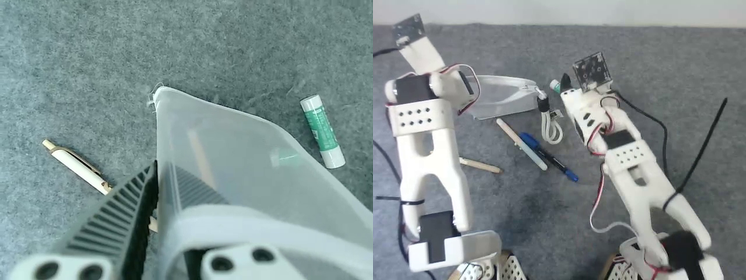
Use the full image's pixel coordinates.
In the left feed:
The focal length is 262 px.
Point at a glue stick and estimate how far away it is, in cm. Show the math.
Position in the image: (322, 131)
Endpoints: (308, 97), (336, 167)
Span in the image = sqrt((336 - 308)^2 + (167 - 97)^2) = 75 px
Actual span ≈ 7.7 cm
Distance from the camera = focal length * actual span / span in the image = 262 * 7.7 / 75 = 26.9 cm
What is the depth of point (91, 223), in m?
0.09
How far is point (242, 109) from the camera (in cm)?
25.7
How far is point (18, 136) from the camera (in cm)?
24.2
